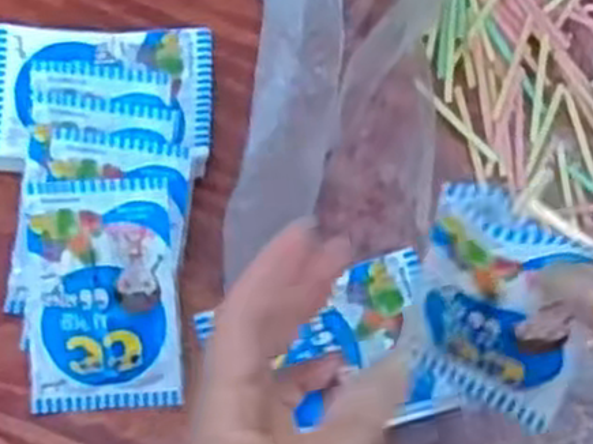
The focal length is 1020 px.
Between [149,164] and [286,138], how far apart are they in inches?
2.63

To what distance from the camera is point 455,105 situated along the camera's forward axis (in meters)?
0.526

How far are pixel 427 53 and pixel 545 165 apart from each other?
86 mm

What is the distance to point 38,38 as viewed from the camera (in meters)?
0.514

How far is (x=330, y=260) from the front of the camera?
0.384 m

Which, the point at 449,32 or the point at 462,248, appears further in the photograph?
the point at 449,32

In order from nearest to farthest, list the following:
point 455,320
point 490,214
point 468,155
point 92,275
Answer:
point 490,214
point 455,320
point 92,275
point 468,155

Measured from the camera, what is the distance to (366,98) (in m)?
0.506

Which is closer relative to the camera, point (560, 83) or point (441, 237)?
point (441, 237)

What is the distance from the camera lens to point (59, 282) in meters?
0.465

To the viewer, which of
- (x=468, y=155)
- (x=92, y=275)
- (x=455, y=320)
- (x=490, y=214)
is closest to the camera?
(x=490, y=214)

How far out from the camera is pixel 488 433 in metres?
0.461

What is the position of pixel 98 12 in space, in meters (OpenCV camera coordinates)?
(-0.105, -0.111, 0.551)

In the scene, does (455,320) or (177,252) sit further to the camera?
(177,252)

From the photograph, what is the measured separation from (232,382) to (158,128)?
0.164 meters

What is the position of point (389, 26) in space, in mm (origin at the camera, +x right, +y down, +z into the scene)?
(47, -99, 515)

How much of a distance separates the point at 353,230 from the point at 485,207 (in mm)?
163

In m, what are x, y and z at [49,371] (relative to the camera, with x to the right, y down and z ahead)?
(-0.112, 0.068, 0.468)

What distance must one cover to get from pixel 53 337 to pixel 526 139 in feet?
0.826

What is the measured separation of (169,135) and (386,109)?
10.8 centimetres

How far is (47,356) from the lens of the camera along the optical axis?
468mm

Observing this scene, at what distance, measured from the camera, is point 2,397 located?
0.471 meters

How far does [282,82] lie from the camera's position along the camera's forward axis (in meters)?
0.445
